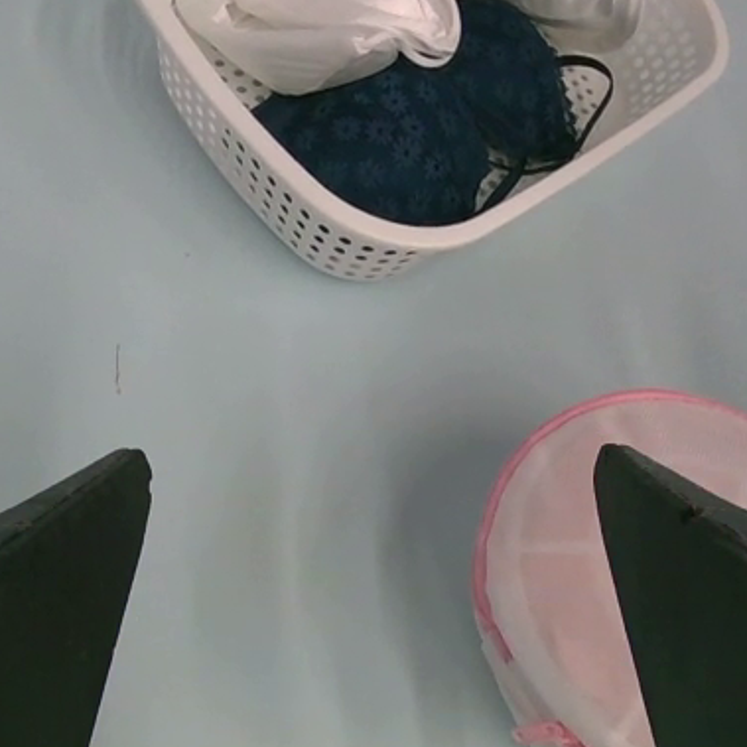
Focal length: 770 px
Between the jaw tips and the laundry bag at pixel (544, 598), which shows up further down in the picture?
the laundry bag at pixel (544, 598)
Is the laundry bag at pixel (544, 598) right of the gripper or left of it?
right
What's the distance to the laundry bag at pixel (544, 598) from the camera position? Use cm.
27.2
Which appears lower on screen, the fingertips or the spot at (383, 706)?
the spot at (383, 706)
